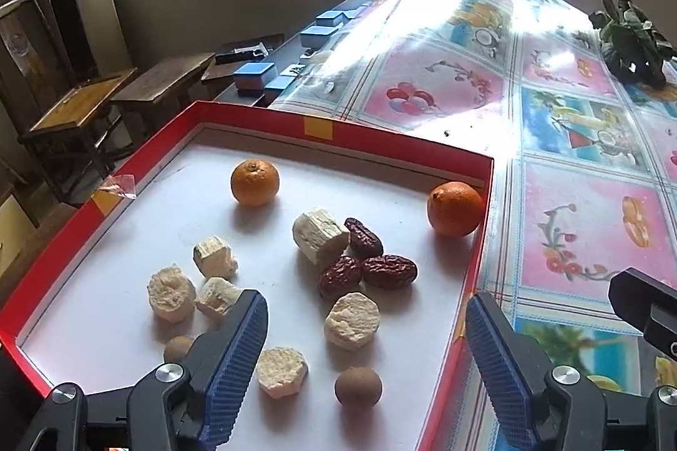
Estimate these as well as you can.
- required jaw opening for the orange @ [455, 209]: 3 centimeters
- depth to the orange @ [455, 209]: 22 centimeters
